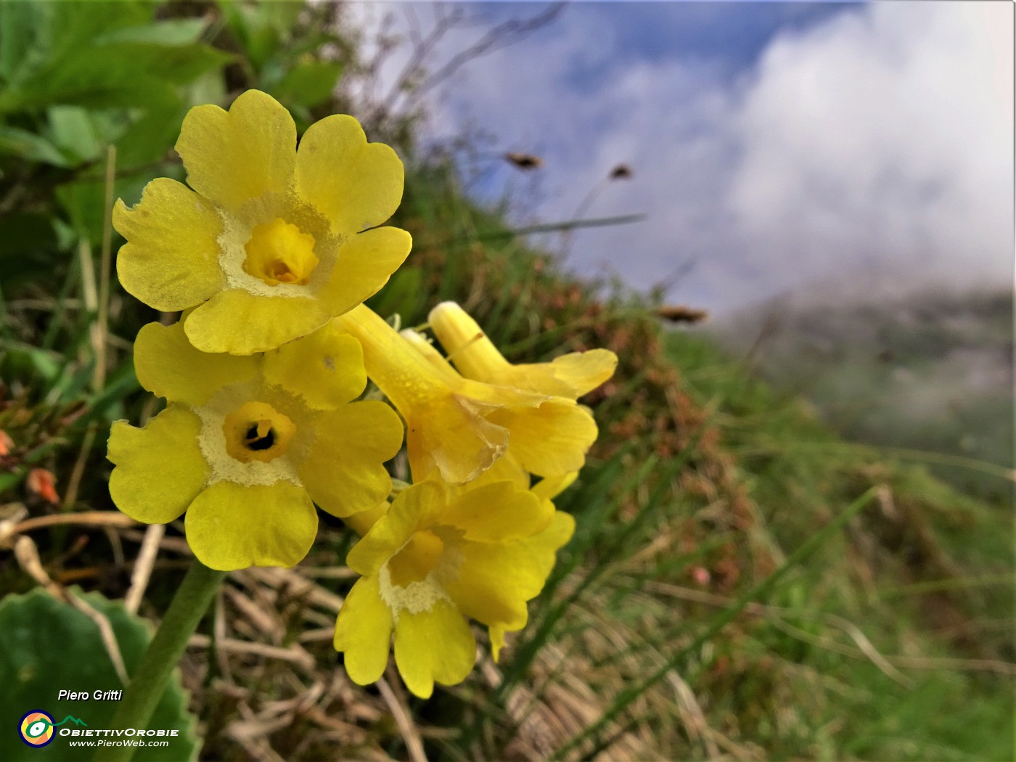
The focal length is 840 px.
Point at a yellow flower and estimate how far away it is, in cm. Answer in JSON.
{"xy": [263, 226], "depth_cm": 6.2}
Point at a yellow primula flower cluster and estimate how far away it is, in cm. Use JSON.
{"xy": [308, 387], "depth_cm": 5.8}
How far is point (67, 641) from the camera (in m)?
0.079
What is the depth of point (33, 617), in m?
0.079
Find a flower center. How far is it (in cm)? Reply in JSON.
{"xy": [281, 253], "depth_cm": 6.3}
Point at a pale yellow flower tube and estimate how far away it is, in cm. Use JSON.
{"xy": [467, 411], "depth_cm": 6.5}
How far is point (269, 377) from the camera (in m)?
0.058
